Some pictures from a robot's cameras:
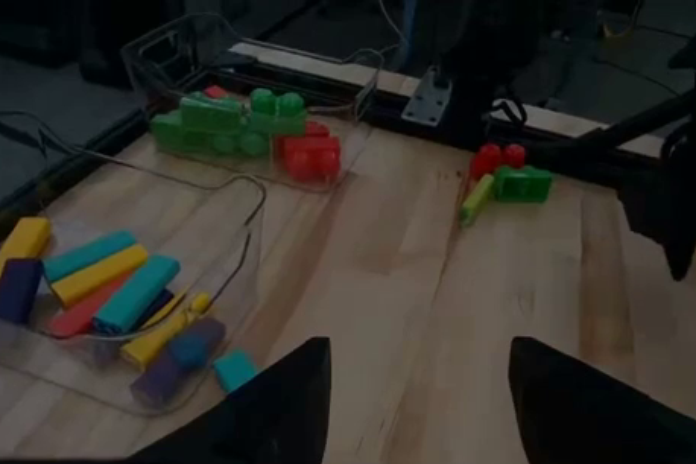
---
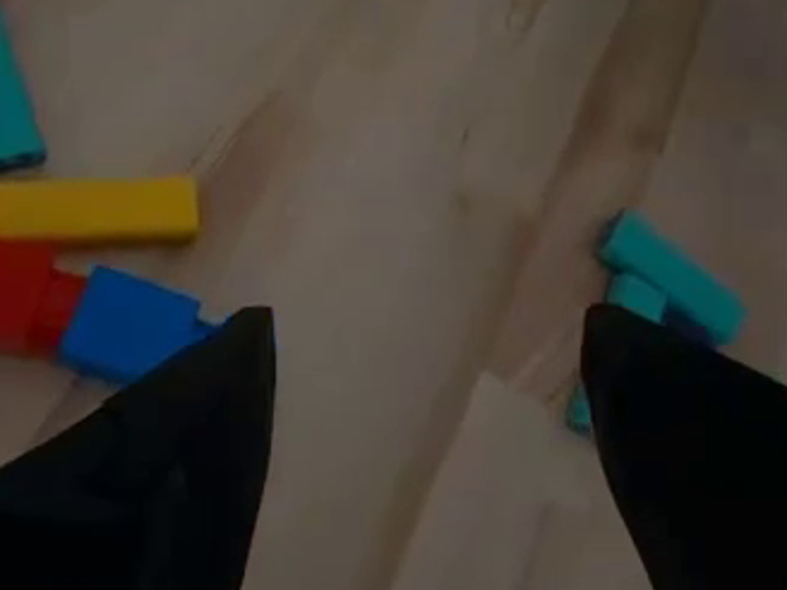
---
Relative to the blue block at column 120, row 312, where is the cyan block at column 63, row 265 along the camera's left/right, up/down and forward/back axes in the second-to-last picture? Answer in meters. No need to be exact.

0.07 metres left, 0.04 metres up and 0.05 metres forward

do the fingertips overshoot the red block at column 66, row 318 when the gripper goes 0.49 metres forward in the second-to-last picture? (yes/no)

yes

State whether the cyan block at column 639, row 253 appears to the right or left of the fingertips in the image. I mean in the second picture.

right

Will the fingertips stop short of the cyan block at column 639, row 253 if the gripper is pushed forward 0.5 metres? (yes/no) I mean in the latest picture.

no

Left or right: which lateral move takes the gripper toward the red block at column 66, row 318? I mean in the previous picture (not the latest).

left

